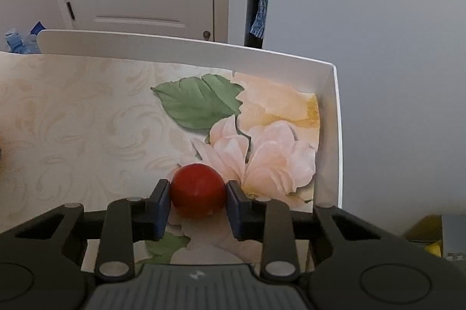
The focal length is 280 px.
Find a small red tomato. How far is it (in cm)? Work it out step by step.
Location: (197, 192)
Opposite edges: (185, 165), (209, 215)
Apparent size = sqrt((209 - 185)**2 + (215 - 165)**2) = 55 px
Actual size ~ 2.8 cm
Distance = focal length * actual size / apparent size = 280 * 2.8 / 55 = 14.3 cm
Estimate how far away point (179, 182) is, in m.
0.139
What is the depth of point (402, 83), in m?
0.259
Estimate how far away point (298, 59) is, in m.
0.191
